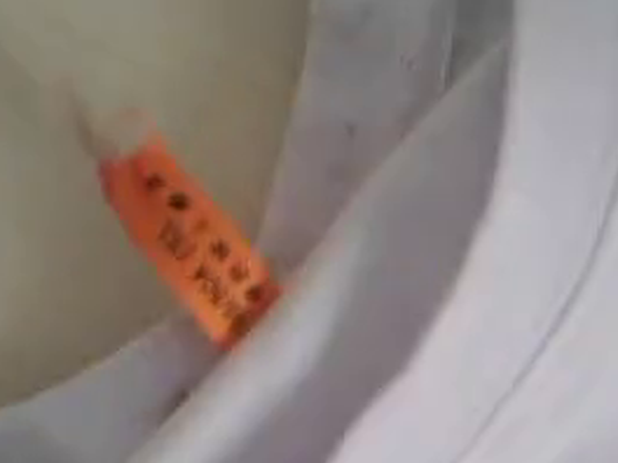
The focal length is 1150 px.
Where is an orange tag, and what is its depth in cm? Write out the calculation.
Position in the image: (188, 246)
Opposite edges: (122, 154), (254, 321)
Size in the image = sqrt((254 - 122)**2 + (321 - 154)**2) = 213 px
Real size ~ 3.4 cm
Depth = focal length * real size / size in the image = 1150 * 3.4 / 213 = 18.4 cm
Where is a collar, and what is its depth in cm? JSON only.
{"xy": [579, 197], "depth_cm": 18.7}
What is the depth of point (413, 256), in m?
0.190
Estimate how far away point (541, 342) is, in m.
0.188
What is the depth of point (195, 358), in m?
0.199
